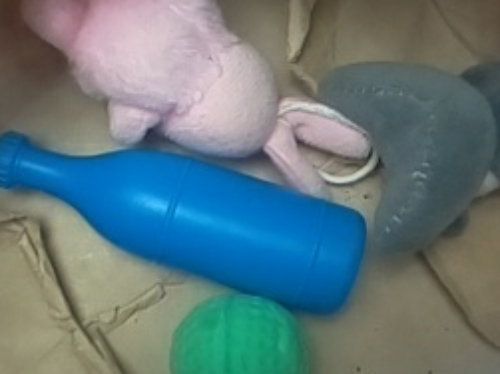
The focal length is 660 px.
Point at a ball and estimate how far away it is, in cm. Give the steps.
Pixel: (242, 363)
Endpoints: (170, 366), (309, 366)
Apparent span = 309 − 170 = 139 px
Actual span ≈ 3.7 cm
Distance from the camera = focal length × actual span ÷ apparent span = 660 × 3.7 ÷ 139 = 17.6 cm
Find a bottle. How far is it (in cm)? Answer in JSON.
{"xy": [188, 219], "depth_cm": 18.3}
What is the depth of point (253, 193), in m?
0.184
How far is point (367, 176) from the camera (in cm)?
20.9
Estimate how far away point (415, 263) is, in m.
0.207
